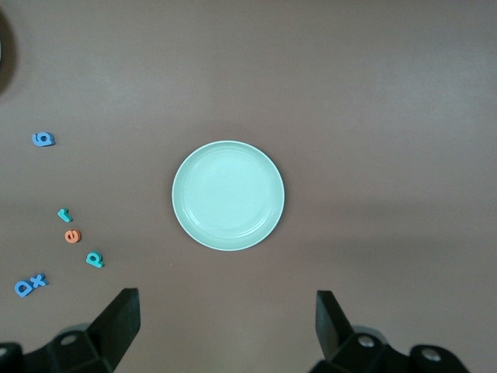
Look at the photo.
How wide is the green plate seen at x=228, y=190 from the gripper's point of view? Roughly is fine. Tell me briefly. Measured across, the green plate seen at x=228, y=190 comes to 8 in.
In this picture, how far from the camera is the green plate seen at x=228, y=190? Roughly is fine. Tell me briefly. The estimated depth of the green plate seen at x=228, y=190 from the camera is 22 in.
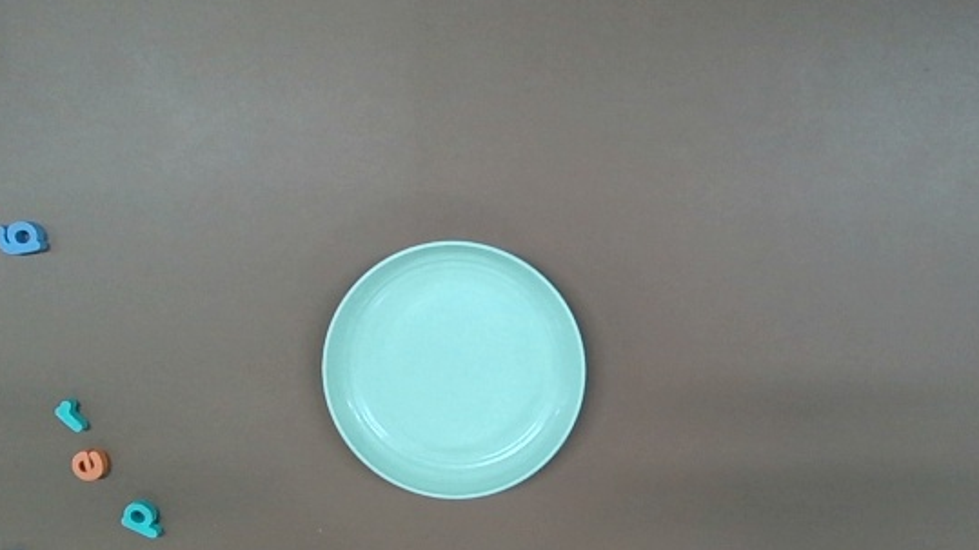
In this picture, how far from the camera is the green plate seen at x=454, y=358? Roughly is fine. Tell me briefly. The estimated depth of the green plate seen at x=454, y=358 from the camera is 22 in.
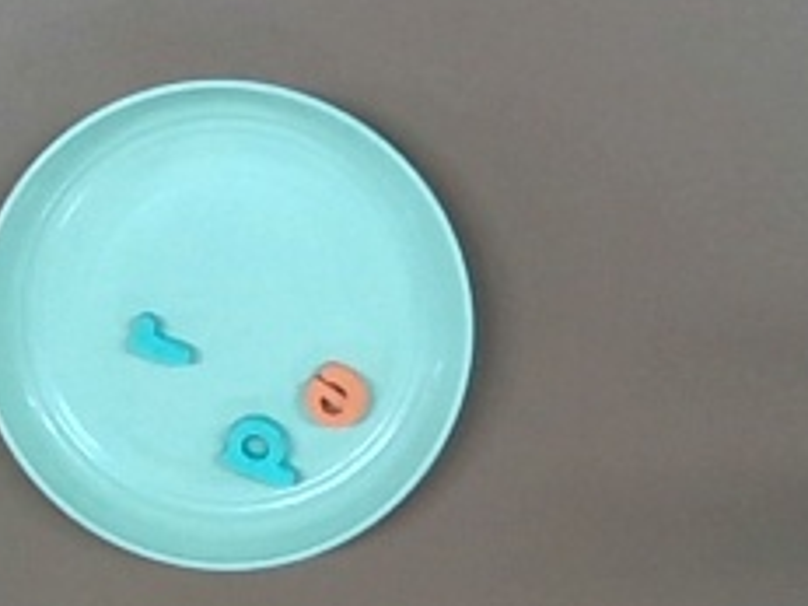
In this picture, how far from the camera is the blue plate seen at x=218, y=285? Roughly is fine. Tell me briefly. The estimated depth of the blue plate seen at x=218, y=285 from the camera is 22 in.
